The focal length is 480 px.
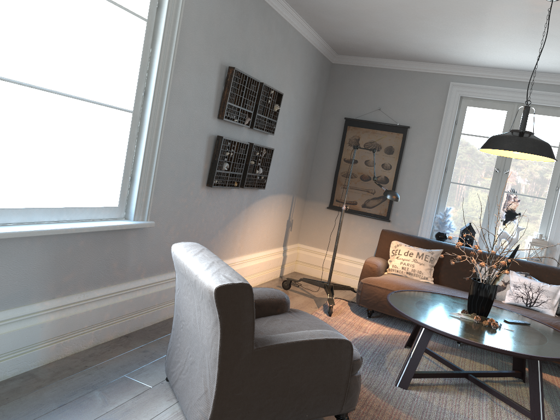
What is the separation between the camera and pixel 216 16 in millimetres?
3543

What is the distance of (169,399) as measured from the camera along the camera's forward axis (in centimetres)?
253

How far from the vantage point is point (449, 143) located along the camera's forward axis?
5.48 meters

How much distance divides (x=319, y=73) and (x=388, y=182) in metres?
1.52

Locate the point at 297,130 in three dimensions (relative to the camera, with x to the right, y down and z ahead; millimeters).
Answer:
(199, -855, 5425)

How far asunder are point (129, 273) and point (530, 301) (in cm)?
344

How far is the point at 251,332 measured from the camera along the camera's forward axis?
6.87ft

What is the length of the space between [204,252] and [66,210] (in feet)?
2.76

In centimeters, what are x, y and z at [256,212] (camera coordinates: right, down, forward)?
(-23, 6, 487)

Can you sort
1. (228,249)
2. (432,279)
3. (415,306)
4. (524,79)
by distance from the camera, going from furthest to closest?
(524,79), (432,279), (228,249), (415,306)

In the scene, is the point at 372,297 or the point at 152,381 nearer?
the point at 152,381

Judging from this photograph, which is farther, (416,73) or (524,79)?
(416,73)

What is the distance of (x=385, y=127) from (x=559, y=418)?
11.5 feet

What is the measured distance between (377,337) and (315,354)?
2.04m

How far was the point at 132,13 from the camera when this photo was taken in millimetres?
2826

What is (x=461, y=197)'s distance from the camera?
5487 millimetres

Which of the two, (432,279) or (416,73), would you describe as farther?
(416,73)

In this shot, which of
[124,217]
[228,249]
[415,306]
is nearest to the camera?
[124,217]

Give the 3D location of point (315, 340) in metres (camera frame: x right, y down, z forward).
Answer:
(0.16, 0.62, 2.25)

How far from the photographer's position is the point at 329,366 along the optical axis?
90.4 inches

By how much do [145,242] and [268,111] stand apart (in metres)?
1.82

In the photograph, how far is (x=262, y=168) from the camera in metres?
4.65

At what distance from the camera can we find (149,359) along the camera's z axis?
2.96m
